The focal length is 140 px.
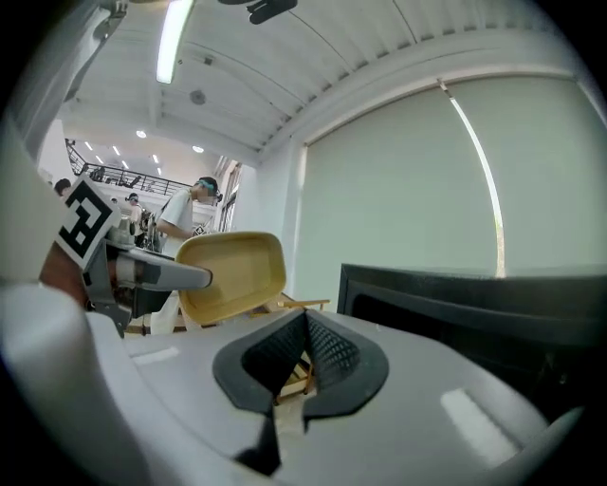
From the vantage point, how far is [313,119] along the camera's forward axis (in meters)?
1.455

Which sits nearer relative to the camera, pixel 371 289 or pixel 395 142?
pixel 371 289

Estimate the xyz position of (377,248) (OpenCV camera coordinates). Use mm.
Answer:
(540, 51, 997)

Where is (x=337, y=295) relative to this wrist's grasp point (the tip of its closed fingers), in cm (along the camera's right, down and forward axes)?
(28.8, 42.5, 109.4)

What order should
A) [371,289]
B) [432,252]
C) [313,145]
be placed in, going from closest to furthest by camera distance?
[371,289]
[432,252]
[313,145]

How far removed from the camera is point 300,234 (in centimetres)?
166.5

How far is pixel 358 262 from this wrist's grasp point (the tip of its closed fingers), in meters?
1.088

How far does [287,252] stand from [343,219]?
0.721m

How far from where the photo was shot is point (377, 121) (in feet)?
3.414

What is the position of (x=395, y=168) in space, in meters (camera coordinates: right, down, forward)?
(0.701, -0.564, 0.930)

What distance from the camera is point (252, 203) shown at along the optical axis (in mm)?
2380

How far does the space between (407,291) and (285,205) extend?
1.605 m

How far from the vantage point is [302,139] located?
171.6cm

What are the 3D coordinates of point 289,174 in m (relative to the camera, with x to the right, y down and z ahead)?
(-0.188, -0.816, 1.640)

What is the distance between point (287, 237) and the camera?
161.2cm

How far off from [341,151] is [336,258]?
111.0 centimetres

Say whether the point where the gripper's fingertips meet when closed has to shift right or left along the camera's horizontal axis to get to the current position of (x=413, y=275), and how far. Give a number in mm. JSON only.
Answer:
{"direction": "right", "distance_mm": 101}

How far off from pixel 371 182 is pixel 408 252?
2.071 feet

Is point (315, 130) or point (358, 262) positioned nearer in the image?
point (358, 262)

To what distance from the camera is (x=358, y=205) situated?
1.160m

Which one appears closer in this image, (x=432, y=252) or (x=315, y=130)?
(x=432, y=252)

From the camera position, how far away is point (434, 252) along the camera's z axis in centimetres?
71.0

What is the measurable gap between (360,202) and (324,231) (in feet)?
1.439

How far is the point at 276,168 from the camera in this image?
190.9cm

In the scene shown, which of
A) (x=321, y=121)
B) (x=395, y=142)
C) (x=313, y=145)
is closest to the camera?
(x=395, y=142)

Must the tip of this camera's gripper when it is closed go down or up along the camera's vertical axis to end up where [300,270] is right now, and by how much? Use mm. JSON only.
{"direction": "down", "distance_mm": 270}

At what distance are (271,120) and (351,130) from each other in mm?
1206
